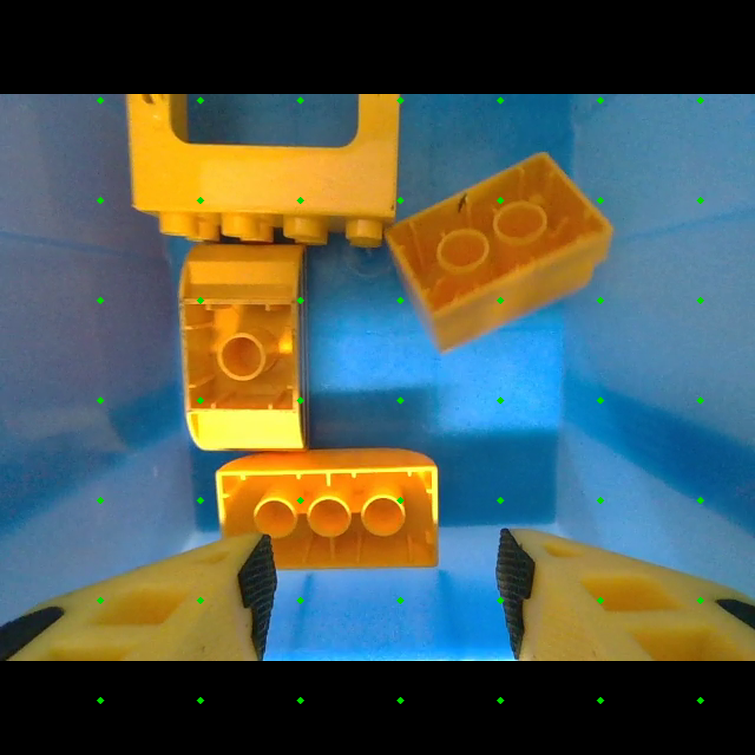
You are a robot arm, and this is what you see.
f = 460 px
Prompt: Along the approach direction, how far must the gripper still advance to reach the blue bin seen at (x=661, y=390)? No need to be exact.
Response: 22 millimetres.

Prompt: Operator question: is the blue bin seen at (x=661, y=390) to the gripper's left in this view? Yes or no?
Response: No.

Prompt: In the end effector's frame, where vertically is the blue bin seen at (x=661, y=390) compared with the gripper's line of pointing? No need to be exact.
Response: Up: 25 millimetres.

